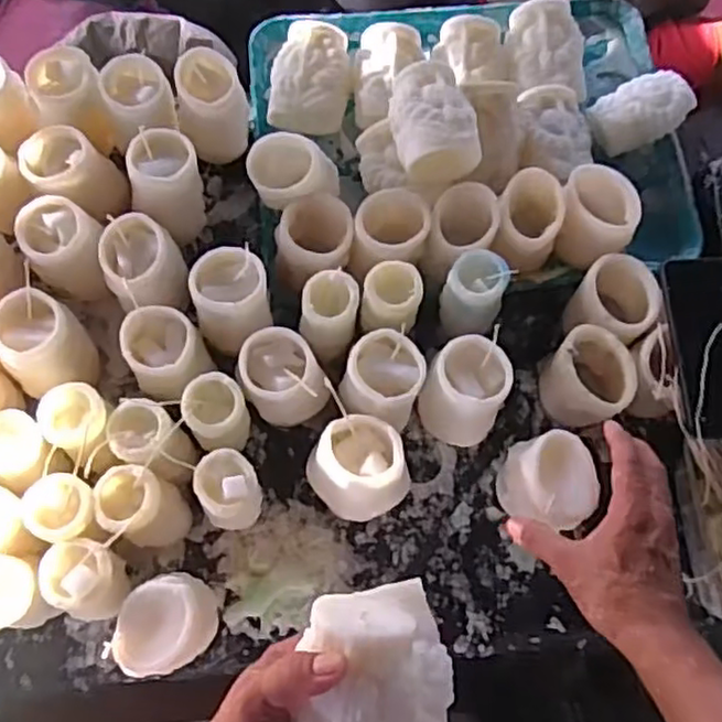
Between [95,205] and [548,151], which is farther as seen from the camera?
[548,151]

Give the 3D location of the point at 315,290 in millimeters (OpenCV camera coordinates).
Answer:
(-39, -60, 613)

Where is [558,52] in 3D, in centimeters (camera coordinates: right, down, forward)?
(20.3, -31.9, 74.3)

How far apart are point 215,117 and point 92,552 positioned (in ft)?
1.327

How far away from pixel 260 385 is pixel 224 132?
26.7 centimetres

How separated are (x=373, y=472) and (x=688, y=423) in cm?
26.4

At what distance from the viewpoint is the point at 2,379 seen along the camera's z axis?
600 millimetres

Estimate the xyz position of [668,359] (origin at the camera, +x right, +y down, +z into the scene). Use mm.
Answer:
(259, -1, 622)

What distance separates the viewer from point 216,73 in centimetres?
67.2

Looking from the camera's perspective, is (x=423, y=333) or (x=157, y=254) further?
(x=423, y=333)

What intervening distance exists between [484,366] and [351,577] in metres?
0.217

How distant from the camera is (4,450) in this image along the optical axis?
0.561 metres

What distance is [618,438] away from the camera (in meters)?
0.566

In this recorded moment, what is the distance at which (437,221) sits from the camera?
657 millimetres

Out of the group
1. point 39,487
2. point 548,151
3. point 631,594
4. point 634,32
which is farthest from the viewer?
point 634,32

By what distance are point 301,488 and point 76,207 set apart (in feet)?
1.050

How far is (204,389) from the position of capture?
1.911 feet

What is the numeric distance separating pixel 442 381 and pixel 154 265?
0.260 metres

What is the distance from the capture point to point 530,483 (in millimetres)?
582

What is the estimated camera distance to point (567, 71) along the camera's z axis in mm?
743

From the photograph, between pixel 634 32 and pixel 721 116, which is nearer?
pixel 634 32

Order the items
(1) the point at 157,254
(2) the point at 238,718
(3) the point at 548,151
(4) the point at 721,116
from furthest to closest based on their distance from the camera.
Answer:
(4) the point at 721,116
(3) the point at 548,151
(1) the point at 157,254
(2) the point at 238,718

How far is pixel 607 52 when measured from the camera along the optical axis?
80.5cm
